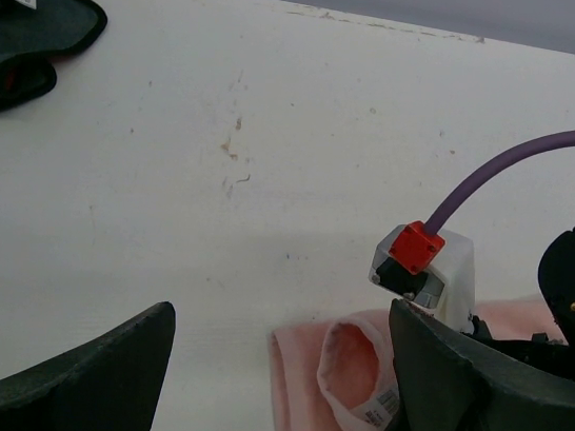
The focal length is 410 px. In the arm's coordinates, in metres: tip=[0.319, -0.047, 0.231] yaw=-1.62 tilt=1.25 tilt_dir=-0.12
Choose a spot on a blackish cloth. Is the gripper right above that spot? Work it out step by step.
Blackish cloth: pixel (15, 36)
Where the gripper would land: (239, 367)
Offset right in the picture ≈ -0.241 m
Offset up in the picture ≈ 0.306 m
Picture right, in the arm's axes = (cos(yaw), sin(yaw)) = (cos(-1.62), sin(-1.62)) = (-0.049, -0.999)
Picture up, in the arm's axes = (-sin(yaw), cos(yaw)) = (0.999, -0.049)
Move = offset right × picture right + offset up × picture up = -0.241 × (-0.049, -0.999) + 0.306 × (0.999, -0.049) = (0.318, 0.226) m
Target = tip + move = (0.319, -0.047) + (0.318, 0.226) = (0.637, 0.179) m
Length of the move = √(0.318² + 0.226²) = 0.390 m
Lined up (within 0.02 m)? 0.390 ≥ 0.02, so no
